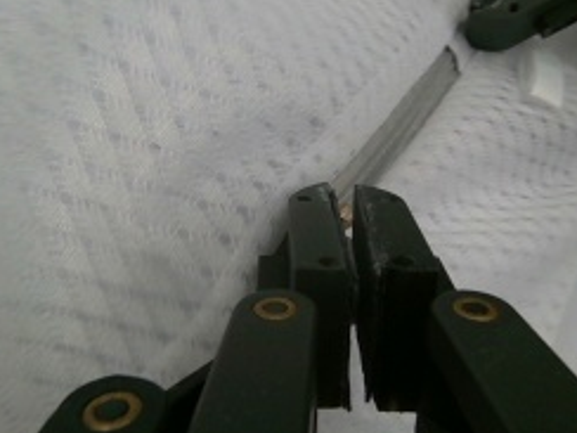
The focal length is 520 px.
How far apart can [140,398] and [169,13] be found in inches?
3.81

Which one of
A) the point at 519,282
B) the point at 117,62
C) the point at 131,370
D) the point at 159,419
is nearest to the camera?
the point at 159,419

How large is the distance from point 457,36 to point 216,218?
0.118 m

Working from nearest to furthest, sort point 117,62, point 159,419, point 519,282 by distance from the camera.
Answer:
point 159,419, point 117,62, point 519,282

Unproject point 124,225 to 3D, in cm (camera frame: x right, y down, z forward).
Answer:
(-3.0, 0.2, 9.2)

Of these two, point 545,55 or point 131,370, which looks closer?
point 131,370

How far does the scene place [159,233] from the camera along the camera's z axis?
0.092m

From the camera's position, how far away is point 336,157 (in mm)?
124

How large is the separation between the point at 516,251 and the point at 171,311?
0.359ft

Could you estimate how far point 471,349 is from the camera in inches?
2.39

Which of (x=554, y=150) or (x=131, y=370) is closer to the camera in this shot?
(x=131, y=370)

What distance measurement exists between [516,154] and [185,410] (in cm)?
13.7

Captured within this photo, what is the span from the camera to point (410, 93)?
0.501 ft

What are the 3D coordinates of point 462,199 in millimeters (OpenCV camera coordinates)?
(51, -5, 149)

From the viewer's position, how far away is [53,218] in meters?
0.101

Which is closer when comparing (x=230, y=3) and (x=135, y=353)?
(x=135, y=353)

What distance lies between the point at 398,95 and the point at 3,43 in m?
0.100

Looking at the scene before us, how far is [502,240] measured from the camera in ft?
0.498

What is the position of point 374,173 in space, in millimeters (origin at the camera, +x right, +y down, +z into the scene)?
(22, -11, 134)

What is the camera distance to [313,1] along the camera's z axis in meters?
0.146

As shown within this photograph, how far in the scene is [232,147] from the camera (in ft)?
0.345

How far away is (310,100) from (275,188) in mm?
30

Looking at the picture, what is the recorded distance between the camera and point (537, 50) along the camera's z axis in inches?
6.92
